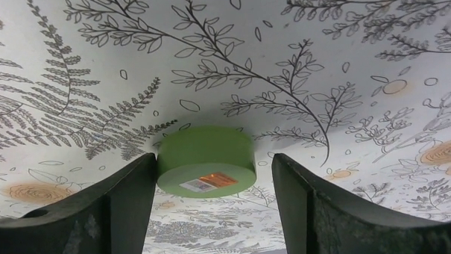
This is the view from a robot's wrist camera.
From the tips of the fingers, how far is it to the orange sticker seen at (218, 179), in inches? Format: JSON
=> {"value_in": 0.5}
